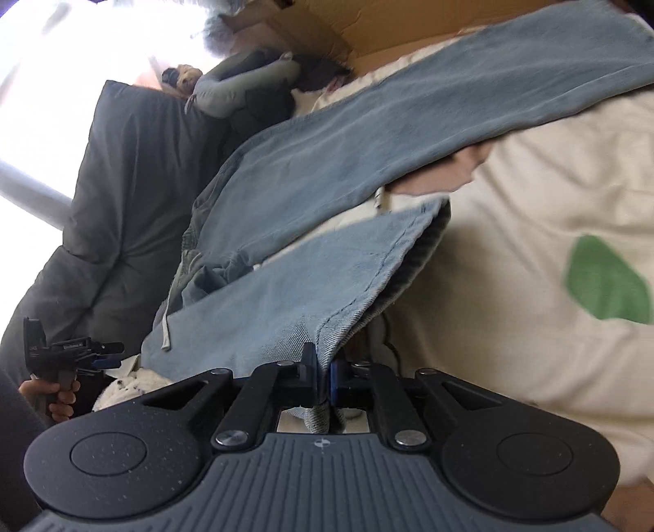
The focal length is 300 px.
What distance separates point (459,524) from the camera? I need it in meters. Looks like 0.032 m.
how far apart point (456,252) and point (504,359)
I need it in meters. Just about 0.096 m.
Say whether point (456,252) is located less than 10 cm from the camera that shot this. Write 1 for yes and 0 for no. 0
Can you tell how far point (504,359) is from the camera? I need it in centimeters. 17.1 cm.
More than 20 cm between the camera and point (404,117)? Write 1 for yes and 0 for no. 1
